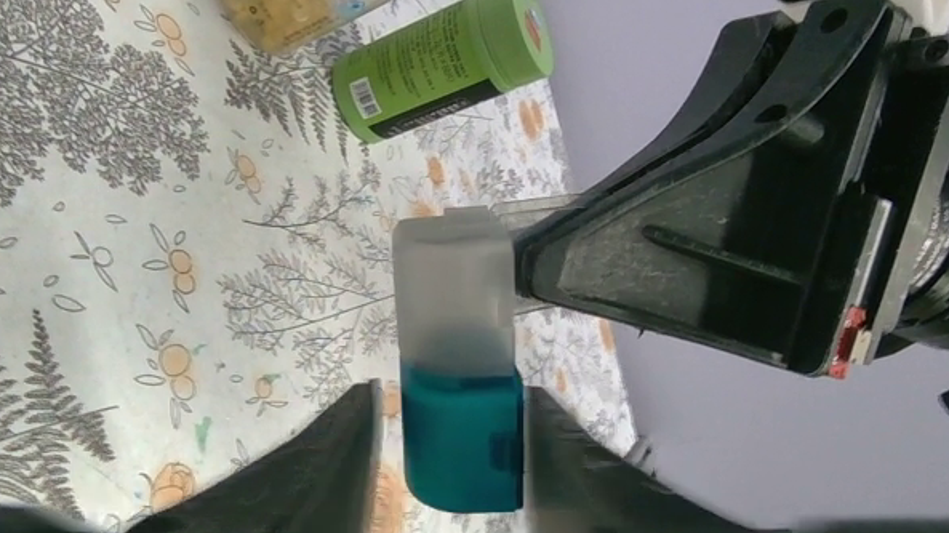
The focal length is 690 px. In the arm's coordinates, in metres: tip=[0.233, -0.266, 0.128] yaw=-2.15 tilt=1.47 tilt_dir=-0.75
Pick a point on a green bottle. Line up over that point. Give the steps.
Green bottle: pixel (444, 61)
Spot straight below the gripper: (91, 474)
Error right in the image ≈ 0.080 m
Error up in the image ≈ 0.214 m
Image right, in the arm's axes = (cos(yaw), sin(yaw)) = (cos(-2.15), sin(-2.15)) = (-0.547, -0.837)
Image up, in the arm's axes = (-sin(yaw), cos(yaw)) = (0.837, -0.547)
Move = error right · image right + error up · image up = 0.080 · (-0.547, -0.837) + 0.214 · (0.837, -0.547) = (0.135, -0.184) m
Target = tip + move = (0.233, -0.266) + (0.135, -0.184) = (0.368, -0.450) m
Length of the move = √(0.135² + (-0.184)²) = 0.228 m
Lined up before moving (within 0.02 m)? 0.228 ≥ 0.02, so no
